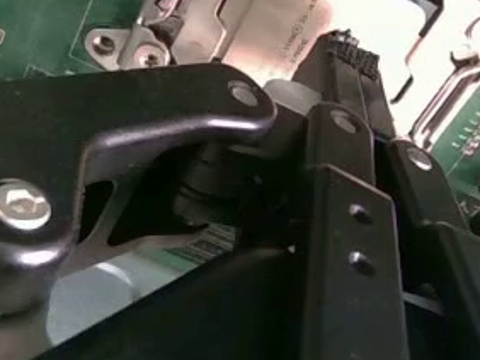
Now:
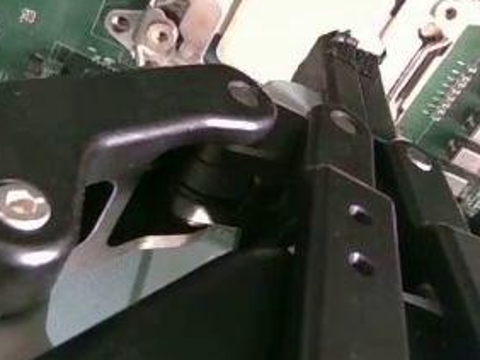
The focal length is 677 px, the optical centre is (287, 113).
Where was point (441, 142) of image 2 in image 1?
[472, 178]
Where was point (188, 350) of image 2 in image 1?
on the gripper
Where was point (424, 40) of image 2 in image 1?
[457, 64]
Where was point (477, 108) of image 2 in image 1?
out of view
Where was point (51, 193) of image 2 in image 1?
on the gripper
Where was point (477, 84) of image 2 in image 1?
out of view
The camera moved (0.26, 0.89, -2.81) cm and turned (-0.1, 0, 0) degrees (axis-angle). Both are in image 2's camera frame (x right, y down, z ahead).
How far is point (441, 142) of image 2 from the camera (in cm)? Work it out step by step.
In image 1: (472, 178)
Lens distortion: small
Without the rotation = (472, 178) rotated by (0.1, 0, 0) degrees = (472, 177)
Shift in y = 177 - 142 = 35 px
Pixels from centre = 177 - 113 = 64 px
Depth = (focal length * move down - pixels from centre * move ahead) / shift = (677 * 0.89 - 64 * (-2.81)) / 35 = (602.53 - (-179.84)) / 35 = 782.37 / 35 = 22.4 cm
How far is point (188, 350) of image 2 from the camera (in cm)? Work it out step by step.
In image 1: it moves with the camera, so can't triangulate
Depth by eye: about 7.1 cm
